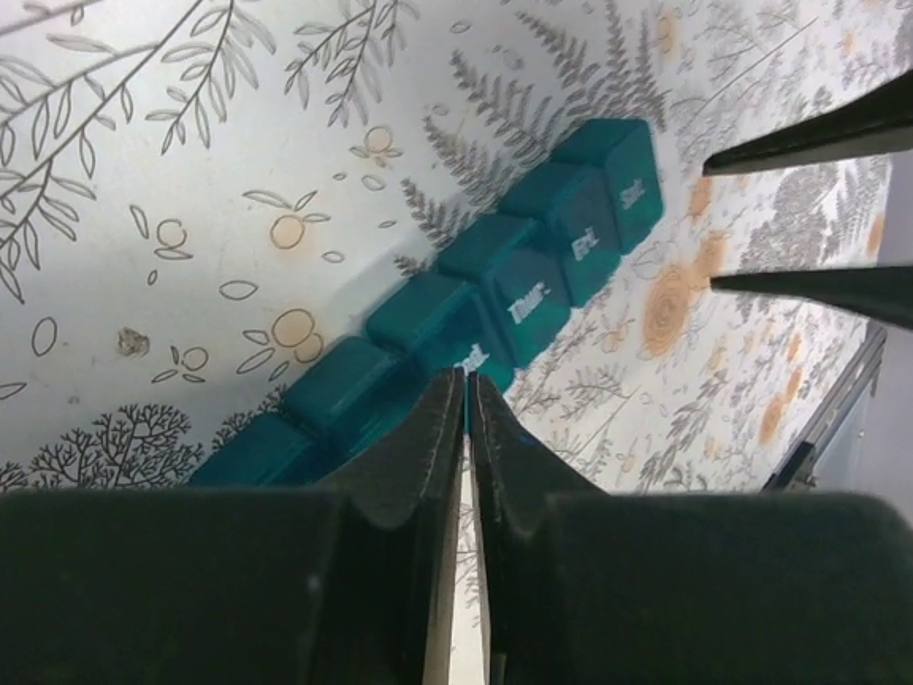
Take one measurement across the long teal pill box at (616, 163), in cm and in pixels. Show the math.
Physical span ≈ 4.3 cm
Endpoints: (585, 123), (659, 220)
Span in the image = √((659 - 585)² + (220 - 123)²) = 122 px
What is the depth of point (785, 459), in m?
0.51
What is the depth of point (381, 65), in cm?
15.3
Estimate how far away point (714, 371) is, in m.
0.35
